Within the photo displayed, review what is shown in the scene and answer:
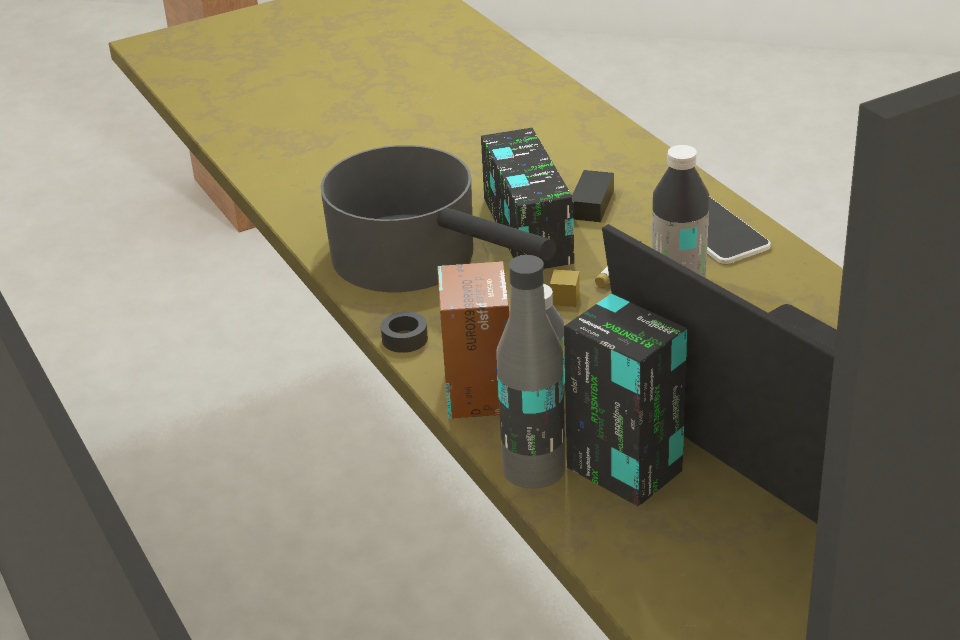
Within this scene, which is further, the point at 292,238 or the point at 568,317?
the point at 292,238

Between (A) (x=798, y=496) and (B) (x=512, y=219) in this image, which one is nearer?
(A) (x=798, y=496)

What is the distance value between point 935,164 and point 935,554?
0.305 m

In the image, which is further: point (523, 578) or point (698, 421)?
point (523, 578)

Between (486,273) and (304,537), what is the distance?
1.331 meters

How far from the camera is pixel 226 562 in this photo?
2.710 metres

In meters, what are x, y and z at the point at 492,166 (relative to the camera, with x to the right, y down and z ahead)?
(0.015, -0.178, 1.819)

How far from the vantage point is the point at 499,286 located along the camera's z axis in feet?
4.961

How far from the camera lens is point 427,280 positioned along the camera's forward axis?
1.747m

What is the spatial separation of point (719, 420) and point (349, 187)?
0.590 m

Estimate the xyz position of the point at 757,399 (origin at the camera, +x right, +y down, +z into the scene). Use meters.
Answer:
(0.243, 0.070, 1.374)

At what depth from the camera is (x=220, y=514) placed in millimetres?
2813

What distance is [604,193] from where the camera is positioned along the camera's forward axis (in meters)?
1.855

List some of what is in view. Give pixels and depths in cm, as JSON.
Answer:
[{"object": "box", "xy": [472, 335], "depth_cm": 150.2}]

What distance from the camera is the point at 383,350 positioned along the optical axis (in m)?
1.660

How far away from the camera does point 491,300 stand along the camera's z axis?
1.493 m

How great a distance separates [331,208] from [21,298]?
6.223ft

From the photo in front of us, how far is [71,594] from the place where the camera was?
163.3 centimetres
